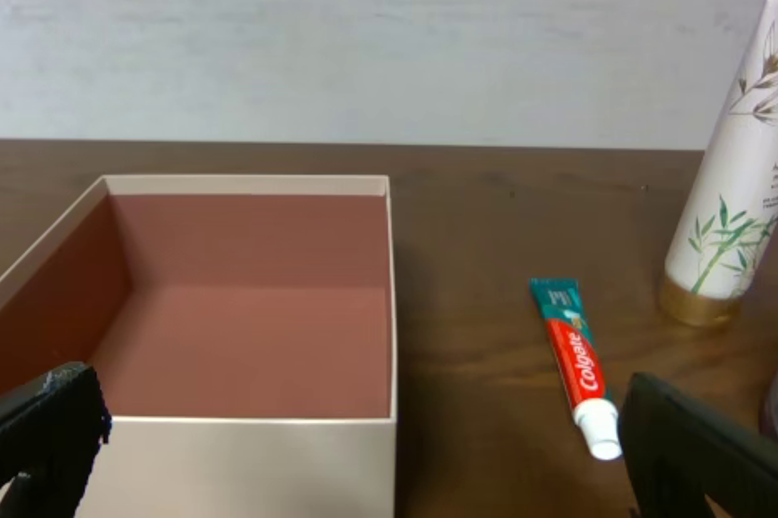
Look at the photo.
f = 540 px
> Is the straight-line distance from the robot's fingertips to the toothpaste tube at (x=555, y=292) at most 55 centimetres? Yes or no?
yes
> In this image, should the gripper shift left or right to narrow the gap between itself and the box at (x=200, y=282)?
left
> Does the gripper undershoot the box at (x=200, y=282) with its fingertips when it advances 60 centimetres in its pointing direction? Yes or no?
no
